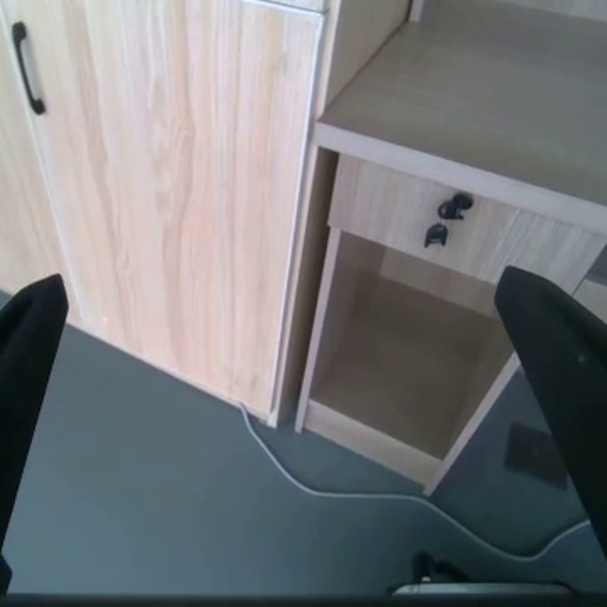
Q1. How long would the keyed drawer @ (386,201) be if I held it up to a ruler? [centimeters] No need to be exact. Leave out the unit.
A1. 28

